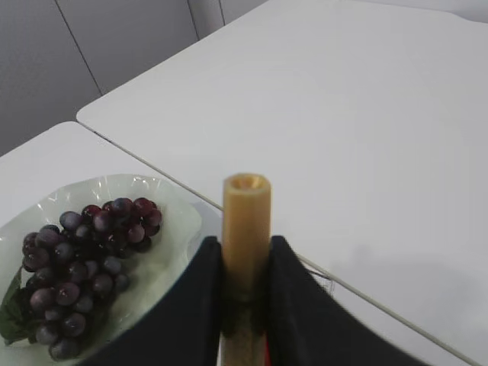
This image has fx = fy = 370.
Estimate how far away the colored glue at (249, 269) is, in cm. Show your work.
Actual size ≈ 1.1 cm
Edge pixels: (224, 269), (264, 269)
Size in pixels = 264 - 224 = 40 px
Distance = focal length * actual size / size in pixels = 370 * 1.1 / 40 = 10.2 cm
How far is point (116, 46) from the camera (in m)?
1.125
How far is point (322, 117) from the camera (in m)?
0.535
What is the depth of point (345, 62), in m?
0.641
